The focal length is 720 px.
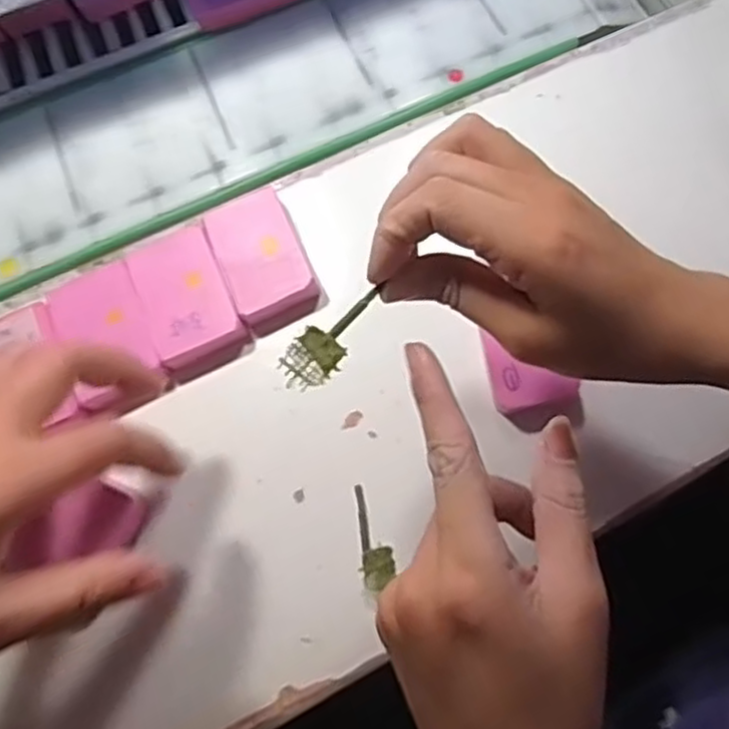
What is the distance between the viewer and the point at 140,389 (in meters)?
0.357

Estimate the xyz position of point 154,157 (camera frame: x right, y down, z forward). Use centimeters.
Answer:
(-12.6, -13.2, 44.9)

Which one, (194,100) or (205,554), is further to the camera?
(194,100)

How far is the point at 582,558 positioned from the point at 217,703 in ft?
0.672

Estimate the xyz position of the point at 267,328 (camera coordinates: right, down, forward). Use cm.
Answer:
(-5.2, -2.6, 42.5)

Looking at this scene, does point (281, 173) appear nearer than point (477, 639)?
No

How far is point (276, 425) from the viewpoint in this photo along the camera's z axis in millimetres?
410

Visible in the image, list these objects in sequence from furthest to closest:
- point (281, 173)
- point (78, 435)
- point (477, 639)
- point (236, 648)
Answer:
point (281, 173)
point (236, 648)
point (78, 435)
point (477, 639)

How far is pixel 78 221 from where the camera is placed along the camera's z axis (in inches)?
17.63

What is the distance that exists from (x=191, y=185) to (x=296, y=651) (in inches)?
10.14

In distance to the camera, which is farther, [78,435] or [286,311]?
[286,311]

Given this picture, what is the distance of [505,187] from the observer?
0.251m

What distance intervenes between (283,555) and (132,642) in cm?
7.6

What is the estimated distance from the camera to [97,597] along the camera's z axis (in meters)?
0.304

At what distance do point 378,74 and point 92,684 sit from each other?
35.4 cm

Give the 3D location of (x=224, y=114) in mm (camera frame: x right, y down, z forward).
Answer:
(-88, -162, 451)

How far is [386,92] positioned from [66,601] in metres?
0.310

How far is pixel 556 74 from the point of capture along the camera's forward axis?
43.4 cm

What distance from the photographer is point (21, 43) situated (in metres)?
0.497

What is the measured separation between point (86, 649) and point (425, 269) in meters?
0.255

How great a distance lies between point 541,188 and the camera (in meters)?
0.251

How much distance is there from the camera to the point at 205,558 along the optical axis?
40.3cm

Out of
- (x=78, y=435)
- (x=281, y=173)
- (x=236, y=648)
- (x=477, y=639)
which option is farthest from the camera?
(x=281, y=173)
